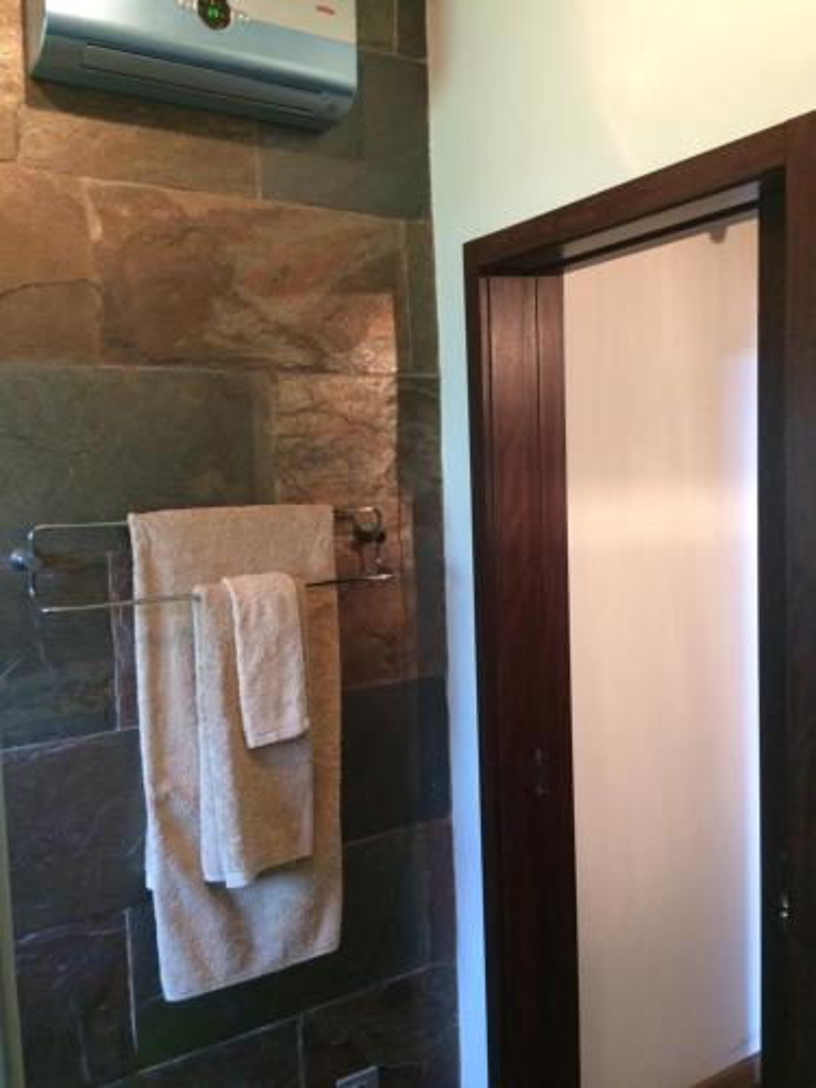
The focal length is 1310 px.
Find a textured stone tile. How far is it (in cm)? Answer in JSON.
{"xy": [316, 982], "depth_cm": 223.6}
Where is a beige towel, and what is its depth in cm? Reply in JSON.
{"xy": [170, 747], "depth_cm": 202.9}
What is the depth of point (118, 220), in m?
2.016
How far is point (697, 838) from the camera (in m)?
2.715
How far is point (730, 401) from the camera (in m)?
2.717
